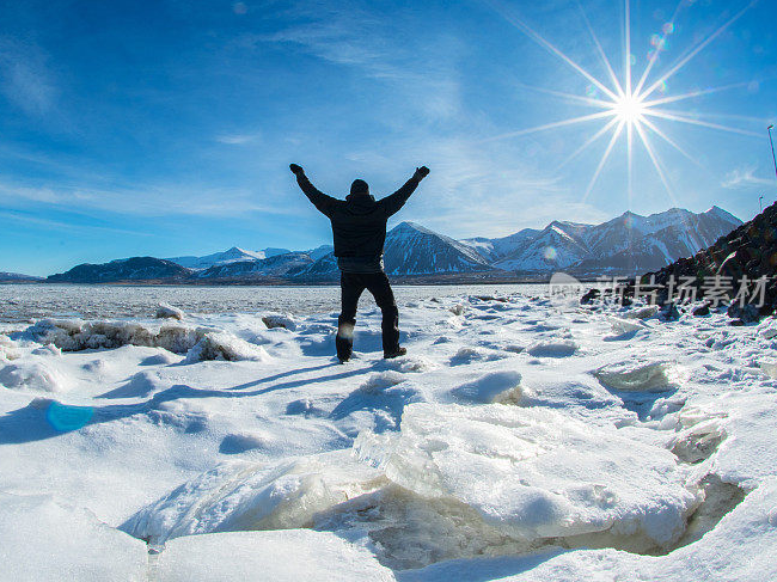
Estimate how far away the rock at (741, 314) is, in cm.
435.0
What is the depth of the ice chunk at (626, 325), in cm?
471.3
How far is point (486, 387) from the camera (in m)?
2.252
